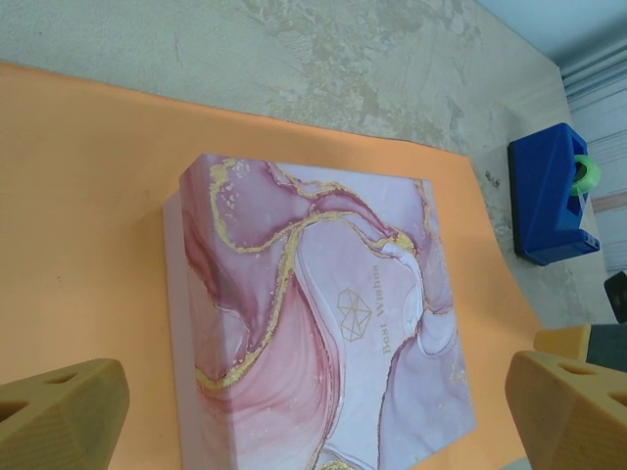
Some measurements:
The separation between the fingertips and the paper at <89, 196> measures 157 millimetres.
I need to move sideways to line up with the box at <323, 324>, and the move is 3 millimetres to the right.
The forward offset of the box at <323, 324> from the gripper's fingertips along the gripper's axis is 68 millimetres.
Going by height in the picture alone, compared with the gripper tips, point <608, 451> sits lower.
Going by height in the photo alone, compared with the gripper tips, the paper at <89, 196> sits higher.
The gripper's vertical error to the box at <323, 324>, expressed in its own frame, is 40 millimetres down.
